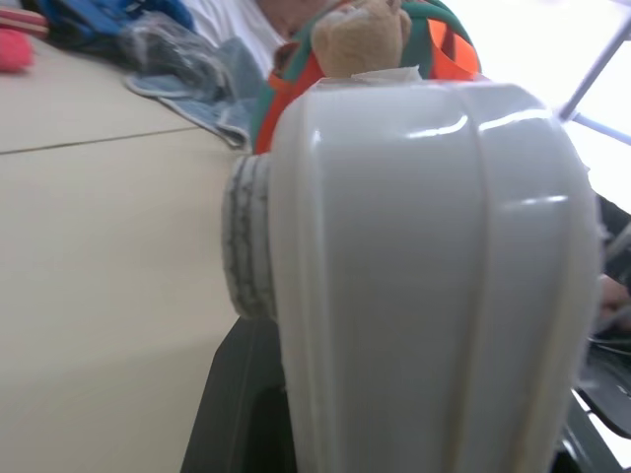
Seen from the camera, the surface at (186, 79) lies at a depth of 0.569 meters.
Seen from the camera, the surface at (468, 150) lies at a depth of 0.051 meters.
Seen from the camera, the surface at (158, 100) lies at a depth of 0.517 meters.
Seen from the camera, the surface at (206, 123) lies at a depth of 0.511 meters.
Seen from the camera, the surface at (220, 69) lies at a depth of 0.578 meters.
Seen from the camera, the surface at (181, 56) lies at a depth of 0.553 meters.
